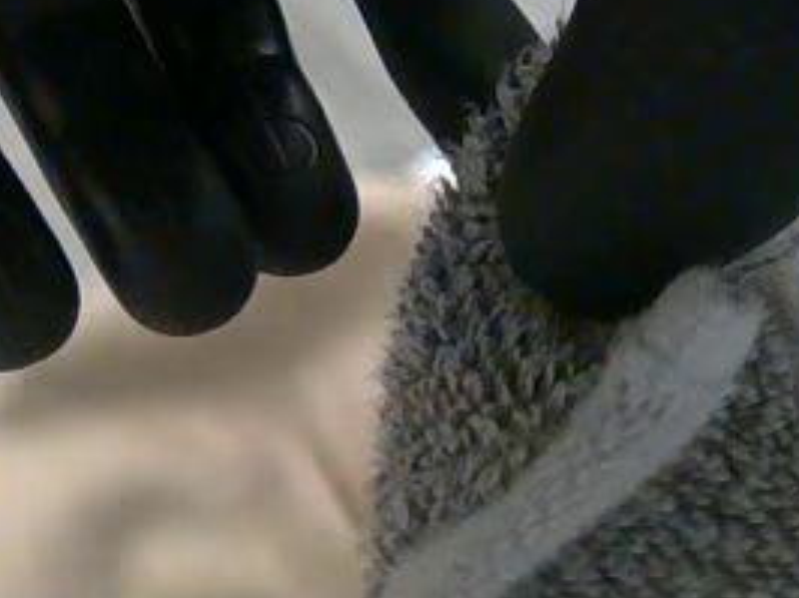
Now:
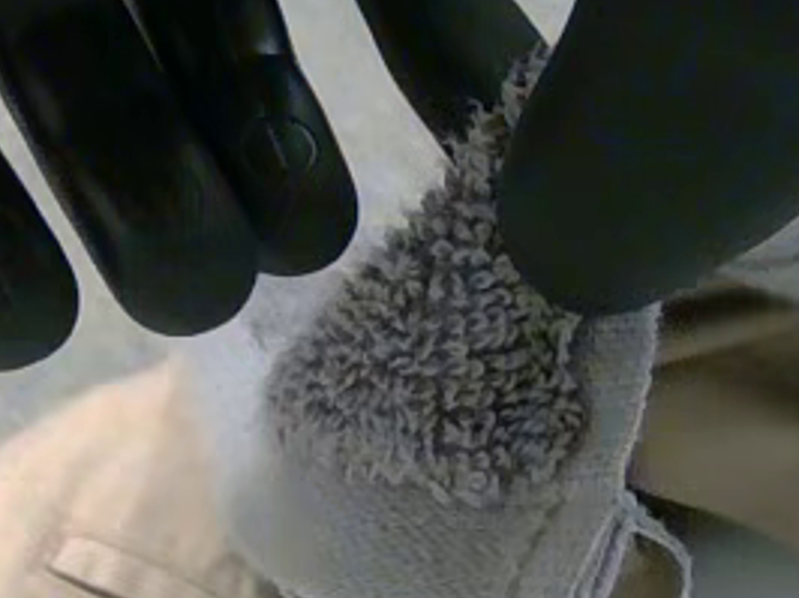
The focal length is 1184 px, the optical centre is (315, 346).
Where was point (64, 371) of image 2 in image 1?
out of view
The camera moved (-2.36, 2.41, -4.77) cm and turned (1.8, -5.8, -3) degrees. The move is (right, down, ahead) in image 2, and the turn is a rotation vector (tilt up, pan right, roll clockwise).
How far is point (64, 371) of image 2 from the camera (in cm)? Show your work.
In image 1: out of view, so can't triangulate
Estimated depth ≈ 69.6 cm
